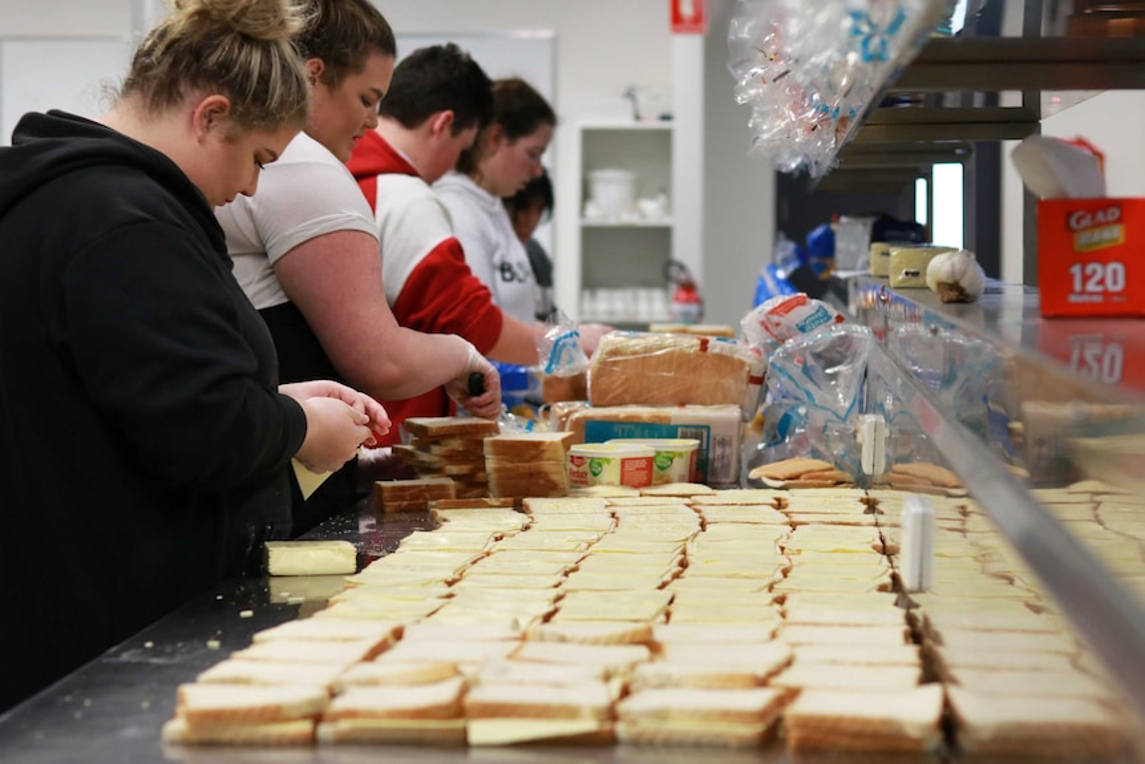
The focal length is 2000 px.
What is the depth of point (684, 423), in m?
2.558
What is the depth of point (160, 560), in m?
1.893
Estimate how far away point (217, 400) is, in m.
1.830
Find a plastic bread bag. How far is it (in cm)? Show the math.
Location: (675, 371)
Endpoints: (589, 368), (763, 374)
Span in the image = √((763 - 589)² + (374 - 368)²) = 174 px
Physical span ≈ 23.2 cm
Distance from the camera = focal length × physical span / span in the image = 2000 × 23.2 / 174 = 266.7 cm
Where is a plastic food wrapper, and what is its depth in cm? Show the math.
Location: (667, 427)
Endpoints: (553, 411), (739, 444)
Span in the image = √((739 - 553)² + (444 - 411)²) = 189 px
Physical span ≈ 24.2 cm
Distance from the camera = focal length × physical span / span in the image = 2000 × 24.2 / 189 = 256.1 cm
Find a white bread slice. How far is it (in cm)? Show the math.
Location: (1031, 683)
Endpoints: (950, 678), (1112, 690)
Span in the image = √((1112 - 950)² + (690 - 678)²) = 162 px
Physical span ≈ 11.6 cm
Distance from the camera = focal length × physical span / span in the image = 2000 × 11.6 / 162 = 143.2 cm
